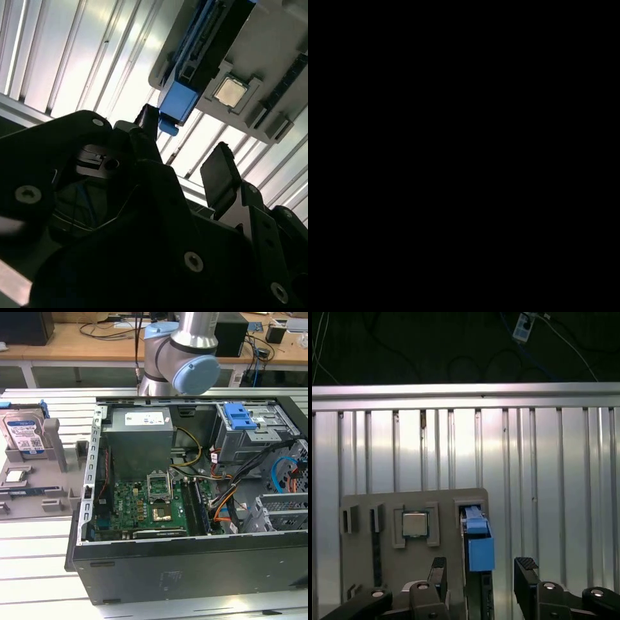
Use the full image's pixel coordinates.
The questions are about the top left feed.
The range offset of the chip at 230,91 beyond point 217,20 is 15.9cm.
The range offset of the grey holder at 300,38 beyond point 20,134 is 20.7cm.
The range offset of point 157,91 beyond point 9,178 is 28.1cm.
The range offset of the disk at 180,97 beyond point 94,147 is 8.8cm.
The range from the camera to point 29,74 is 35.8cm.
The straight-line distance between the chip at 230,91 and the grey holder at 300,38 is 10.3cm.
